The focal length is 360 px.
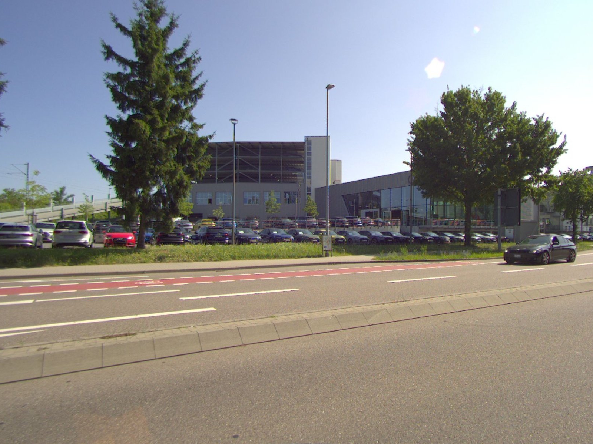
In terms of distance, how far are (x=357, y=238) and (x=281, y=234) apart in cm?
733

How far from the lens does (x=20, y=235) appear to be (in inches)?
758

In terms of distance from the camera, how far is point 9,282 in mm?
11027

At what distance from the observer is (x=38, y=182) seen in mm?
33951

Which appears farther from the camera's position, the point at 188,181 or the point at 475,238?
the point at 475,238

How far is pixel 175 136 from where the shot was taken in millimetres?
17918

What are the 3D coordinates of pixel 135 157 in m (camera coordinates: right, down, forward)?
(-7.64, -2.92, 17.60)

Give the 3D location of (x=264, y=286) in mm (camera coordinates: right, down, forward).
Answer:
(-790, 1568, 9174)

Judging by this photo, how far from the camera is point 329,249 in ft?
78.1

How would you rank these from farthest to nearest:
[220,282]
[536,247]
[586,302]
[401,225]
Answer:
[401,225] > [536,247] > [220,282] > [586,302]

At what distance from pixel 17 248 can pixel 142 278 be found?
890 cm

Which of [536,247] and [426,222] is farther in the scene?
[426,222]

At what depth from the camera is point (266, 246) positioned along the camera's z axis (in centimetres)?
2209

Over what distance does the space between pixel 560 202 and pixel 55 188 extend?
293 ft

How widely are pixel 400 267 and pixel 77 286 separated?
37.3 ft

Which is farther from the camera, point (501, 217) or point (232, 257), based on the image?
point (501, 217)

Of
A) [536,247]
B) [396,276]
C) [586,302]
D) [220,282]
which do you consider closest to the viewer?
[586,302]

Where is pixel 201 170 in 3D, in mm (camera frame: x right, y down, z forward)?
(-5384, -2825, 21045)

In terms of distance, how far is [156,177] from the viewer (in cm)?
1798

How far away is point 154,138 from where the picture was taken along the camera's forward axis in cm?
1778

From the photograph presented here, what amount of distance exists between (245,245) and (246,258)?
238cm

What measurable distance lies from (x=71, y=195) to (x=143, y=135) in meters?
60.1

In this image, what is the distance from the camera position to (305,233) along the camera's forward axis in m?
28.8
